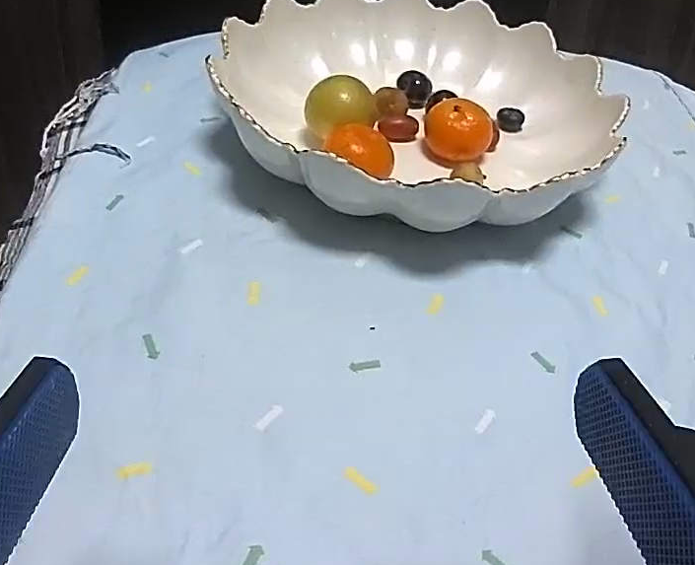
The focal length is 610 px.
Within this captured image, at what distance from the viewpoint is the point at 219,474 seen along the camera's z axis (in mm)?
236

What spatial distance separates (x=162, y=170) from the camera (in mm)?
373

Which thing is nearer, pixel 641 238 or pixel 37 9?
pixel 641 238

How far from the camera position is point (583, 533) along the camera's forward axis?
0.740 feet

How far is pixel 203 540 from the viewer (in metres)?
0.214

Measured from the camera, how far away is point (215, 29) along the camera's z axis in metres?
0.710

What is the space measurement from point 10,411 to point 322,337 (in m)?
0.212

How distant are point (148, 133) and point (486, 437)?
301 mm

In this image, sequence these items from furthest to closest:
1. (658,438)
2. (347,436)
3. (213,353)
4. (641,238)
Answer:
(641,238)
(213,353)
(347,436)
(658,438)

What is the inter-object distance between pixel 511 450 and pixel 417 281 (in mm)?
110

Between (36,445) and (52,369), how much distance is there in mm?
14

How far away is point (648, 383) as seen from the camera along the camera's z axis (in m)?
0.284

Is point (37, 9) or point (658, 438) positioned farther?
point (37, 9)

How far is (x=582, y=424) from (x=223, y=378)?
0.190 m

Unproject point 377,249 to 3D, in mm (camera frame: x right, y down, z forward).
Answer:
(17, -18, 341)

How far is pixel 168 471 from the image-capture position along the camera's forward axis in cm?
23.3

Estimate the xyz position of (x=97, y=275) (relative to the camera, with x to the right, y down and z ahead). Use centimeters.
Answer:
(-13.3, -0.1, 30.3)

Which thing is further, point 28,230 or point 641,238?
point 641,238

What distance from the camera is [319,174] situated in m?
0.298

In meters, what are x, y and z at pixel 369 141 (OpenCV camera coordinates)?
(0.013, -0.083, 0.349)

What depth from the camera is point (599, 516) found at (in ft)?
0.759

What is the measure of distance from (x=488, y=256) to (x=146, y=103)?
0.909 feet

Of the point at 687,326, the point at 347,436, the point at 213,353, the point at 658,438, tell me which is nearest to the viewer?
the point at 658,438
